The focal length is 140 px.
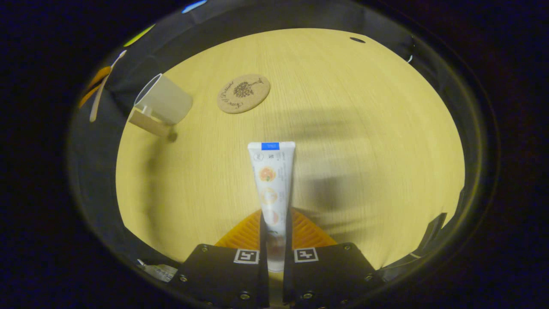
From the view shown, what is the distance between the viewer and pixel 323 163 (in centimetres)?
14.9

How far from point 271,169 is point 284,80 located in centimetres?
16.3

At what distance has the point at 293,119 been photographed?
0.555ft

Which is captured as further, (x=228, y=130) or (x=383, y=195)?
(x=228, y=130)

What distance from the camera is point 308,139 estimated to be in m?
0.159

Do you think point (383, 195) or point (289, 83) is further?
point (289, 83)

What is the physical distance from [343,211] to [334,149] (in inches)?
3.23

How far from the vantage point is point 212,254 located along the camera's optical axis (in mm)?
61

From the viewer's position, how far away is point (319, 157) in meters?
0.151

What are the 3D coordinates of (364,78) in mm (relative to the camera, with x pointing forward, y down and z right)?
(162, -156, 154)

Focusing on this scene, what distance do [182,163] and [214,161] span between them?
69 mm

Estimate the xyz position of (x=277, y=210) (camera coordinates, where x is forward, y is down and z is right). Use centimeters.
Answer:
(13.0, 6.0, 0.2)

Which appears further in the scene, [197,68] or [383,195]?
[197,68]

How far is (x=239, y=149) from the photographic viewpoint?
174mm

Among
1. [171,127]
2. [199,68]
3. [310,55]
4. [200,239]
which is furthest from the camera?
[199,68]

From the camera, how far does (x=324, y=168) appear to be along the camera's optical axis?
0.484 ft

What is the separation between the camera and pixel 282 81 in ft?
0.624

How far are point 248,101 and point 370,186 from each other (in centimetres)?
21.1

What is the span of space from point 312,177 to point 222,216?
5.00 inches

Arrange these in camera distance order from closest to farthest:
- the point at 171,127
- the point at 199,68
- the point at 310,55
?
the point at 310,55
the point at 171,127
the point at 199,68

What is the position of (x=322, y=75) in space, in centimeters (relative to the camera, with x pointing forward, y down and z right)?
(17.8, -15.3, 7.8)

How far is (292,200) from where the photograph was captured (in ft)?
0.482

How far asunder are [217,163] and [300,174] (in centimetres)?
11.1
